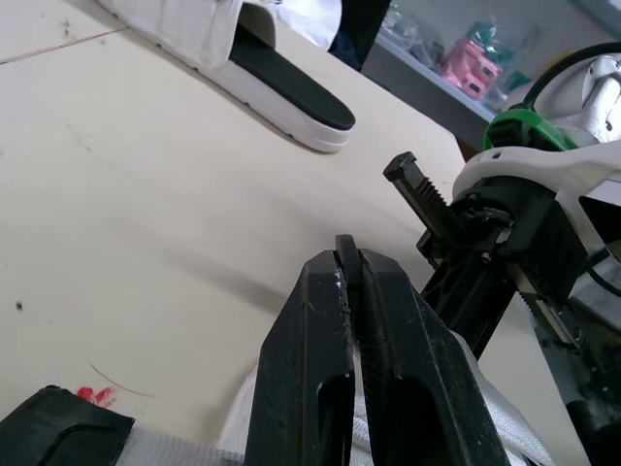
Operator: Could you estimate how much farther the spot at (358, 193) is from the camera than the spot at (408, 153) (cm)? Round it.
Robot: 14
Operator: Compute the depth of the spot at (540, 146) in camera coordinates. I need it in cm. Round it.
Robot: 17
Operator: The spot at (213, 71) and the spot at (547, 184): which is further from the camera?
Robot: spot at (213, 71)
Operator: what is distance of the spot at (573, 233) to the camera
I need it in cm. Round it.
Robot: 15
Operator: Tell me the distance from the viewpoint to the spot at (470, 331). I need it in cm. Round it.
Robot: 15
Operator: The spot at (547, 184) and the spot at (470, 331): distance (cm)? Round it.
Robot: 7
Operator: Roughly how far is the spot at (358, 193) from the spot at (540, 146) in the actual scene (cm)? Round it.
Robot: 15
